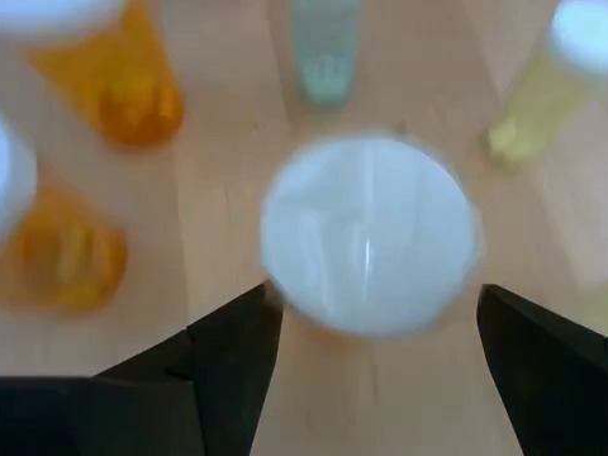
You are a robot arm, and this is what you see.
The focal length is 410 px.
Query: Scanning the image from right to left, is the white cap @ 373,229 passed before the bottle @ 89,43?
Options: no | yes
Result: yes
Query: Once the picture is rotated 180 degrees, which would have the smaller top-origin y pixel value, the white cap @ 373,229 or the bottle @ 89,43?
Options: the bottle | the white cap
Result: the white cap
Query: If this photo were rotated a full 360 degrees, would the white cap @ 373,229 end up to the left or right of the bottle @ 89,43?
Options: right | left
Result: right
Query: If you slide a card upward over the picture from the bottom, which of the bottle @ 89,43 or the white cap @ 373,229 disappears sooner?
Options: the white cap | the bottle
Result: the white cap
